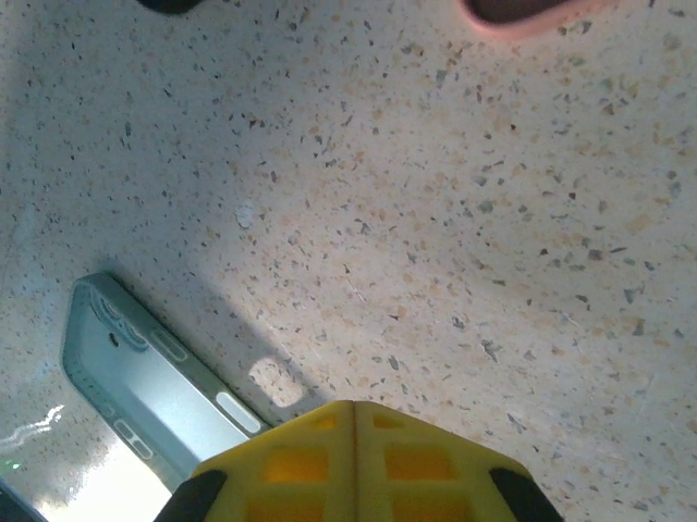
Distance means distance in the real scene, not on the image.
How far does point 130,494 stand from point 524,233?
25.7 cm

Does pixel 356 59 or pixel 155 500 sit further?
pixel 155 500

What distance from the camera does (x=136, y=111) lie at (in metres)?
0.163

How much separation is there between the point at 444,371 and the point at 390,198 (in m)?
0.056

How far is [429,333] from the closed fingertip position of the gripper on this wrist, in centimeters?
4.7

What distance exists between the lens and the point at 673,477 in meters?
0.110

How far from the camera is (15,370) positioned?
26.7 centimetres

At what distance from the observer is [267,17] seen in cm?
12.8

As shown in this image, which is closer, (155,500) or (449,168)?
(449,168)

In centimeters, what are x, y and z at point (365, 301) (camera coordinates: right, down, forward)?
(0.5, 1.2, 13.8)

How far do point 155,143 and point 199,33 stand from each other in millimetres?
45

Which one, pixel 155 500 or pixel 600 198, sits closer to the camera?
pixel 600 198

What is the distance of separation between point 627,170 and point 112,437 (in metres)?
0.266

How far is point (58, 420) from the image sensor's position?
0.848ft

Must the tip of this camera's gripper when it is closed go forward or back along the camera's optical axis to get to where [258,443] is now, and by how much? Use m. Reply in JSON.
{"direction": "back", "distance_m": 0.021}

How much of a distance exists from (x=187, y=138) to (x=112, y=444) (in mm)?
183

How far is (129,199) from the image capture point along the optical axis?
17.7 centimetres

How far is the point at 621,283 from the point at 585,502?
0.067 metres

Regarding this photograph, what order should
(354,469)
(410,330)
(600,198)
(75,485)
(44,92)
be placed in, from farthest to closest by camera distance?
1. (75,485)
2. (44,92)
3. (410,330)
4. (600,198)
5. (354,469)

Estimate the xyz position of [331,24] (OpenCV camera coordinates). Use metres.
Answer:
(-0.005, -0.068, 0.120)

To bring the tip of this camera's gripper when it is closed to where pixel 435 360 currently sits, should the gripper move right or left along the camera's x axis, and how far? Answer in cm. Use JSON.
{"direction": "right", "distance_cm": 2.5}

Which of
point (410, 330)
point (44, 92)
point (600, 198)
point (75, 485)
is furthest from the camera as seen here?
point (75, 485)

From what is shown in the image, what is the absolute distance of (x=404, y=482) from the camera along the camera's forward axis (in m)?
0.060

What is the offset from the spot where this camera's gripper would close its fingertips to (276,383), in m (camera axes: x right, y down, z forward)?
(-0.030, 0.011, 0.073)

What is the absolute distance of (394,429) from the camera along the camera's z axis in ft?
0.251

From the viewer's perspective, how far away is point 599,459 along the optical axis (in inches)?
4.62

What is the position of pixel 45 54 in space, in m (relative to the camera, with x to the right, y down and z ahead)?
(-0.129, -0.089, 0.178)
